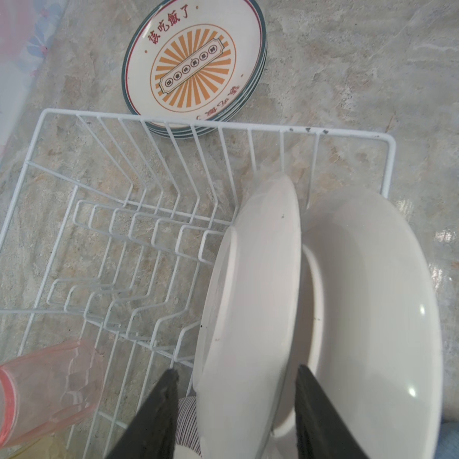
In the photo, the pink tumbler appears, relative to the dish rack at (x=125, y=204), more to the left.
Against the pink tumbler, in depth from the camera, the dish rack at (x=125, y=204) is farther.
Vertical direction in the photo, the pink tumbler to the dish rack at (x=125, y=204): up.
